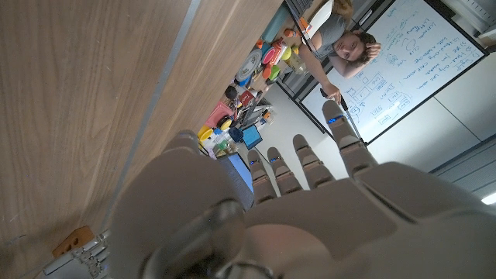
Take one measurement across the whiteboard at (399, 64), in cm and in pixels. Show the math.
True size ≈ 74.9 cm
Edge pixels: (371, 27), (426, 99)
Size in pixels = sqrt((426 - 371)^2 + (99 - 27)^2) = 91 px
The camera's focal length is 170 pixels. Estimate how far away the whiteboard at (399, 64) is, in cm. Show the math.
Distance from the camera = focal length * true size / size in pixels = 170 * 74.9 / 91 = 139.9 cm
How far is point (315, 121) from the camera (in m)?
1.900
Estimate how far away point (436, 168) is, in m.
1.741
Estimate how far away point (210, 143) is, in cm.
110.7
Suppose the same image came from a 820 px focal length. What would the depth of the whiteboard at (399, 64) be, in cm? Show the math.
Distance from the camera = focal length * true size / size in pixels = 820 * 74.9 / 91 = 674.9 cm
